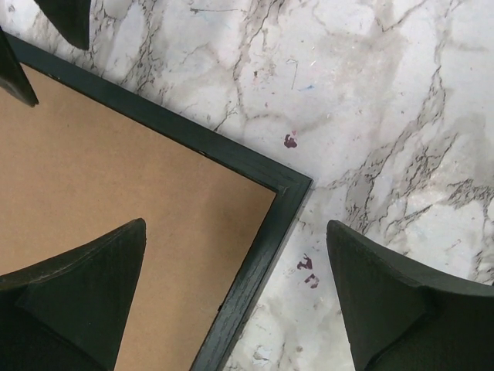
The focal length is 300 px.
Still short of the brown backing board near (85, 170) after the jaws advance 100 mm straight ahead? Format: JSON -> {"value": false}
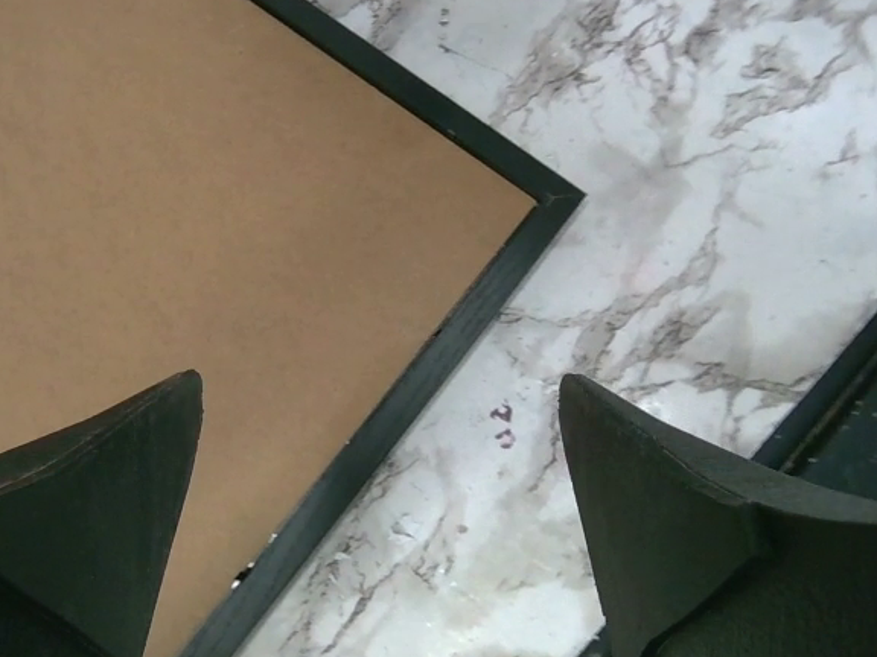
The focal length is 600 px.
Still short of the brown backing board near (163, 190) after the jaws advance 300 mm straight ahead? Format: JSON -> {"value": false}
